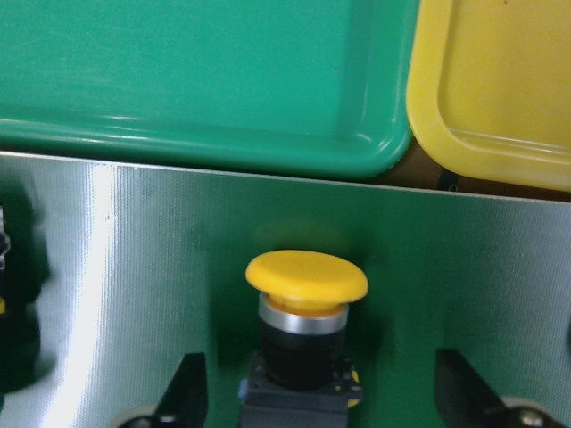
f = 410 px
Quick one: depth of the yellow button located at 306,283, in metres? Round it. Somewhere near 0.13 m.
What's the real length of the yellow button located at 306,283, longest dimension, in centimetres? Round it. close to 4 cm
